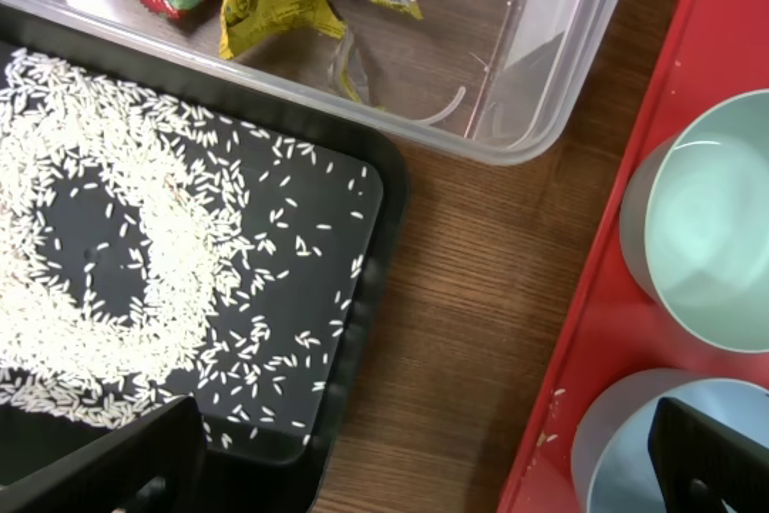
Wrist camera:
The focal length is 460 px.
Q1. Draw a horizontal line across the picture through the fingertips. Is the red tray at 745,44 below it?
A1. No.

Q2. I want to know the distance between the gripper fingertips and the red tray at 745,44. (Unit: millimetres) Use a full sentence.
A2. From the end effector fingertips to the red tray at 745,44 it is 268 millimetres.

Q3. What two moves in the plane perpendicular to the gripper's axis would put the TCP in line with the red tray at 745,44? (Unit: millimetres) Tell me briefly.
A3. The gripper should go 168 millimetres right and 67 millimetres up.

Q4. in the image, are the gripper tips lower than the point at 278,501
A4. No.

